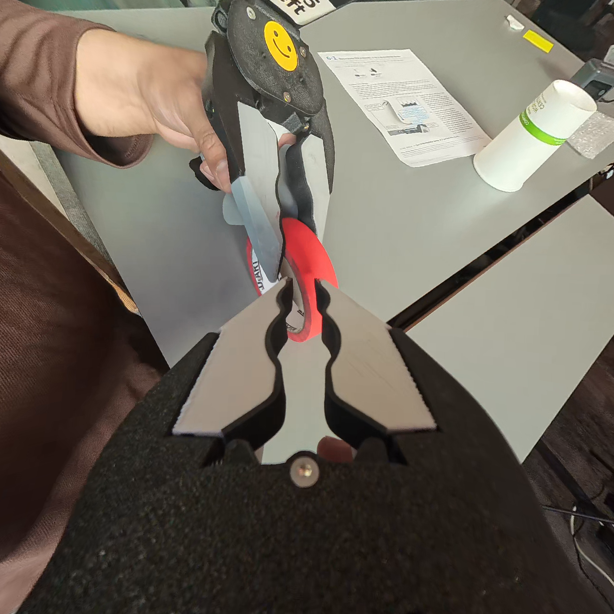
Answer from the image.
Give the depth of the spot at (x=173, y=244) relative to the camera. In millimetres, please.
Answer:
254mm
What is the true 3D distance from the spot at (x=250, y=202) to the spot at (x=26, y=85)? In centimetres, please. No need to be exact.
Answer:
21cm
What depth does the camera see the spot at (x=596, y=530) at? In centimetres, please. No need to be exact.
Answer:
119cm
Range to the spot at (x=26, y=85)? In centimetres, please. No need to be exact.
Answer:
19cm
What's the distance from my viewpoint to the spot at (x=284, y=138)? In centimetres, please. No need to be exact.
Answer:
19cm
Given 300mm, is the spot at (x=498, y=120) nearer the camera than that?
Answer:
nope
